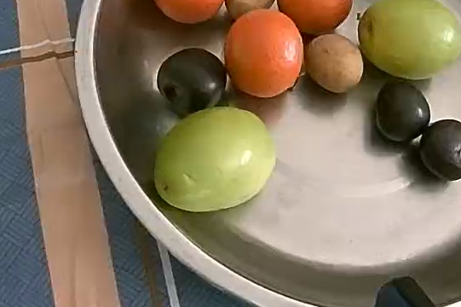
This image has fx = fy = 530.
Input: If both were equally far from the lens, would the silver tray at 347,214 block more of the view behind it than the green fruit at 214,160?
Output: Yes.
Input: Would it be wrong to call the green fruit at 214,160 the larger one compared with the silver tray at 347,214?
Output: Yes.
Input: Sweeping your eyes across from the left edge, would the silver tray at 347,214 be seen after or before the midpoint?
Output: After.
